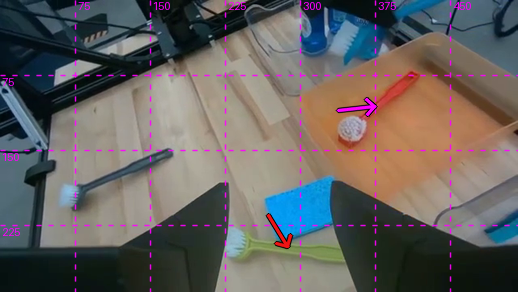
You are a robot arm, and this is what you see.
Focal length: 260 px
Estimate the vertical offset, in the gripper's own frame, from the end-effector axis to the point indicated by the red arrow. Down by 177 mm.
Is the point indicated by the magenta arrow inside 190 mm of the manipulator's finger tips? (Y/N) N.
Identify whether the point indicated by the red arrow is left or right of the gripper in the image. Right.
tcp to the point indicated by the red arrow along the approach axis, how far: 170 mm.
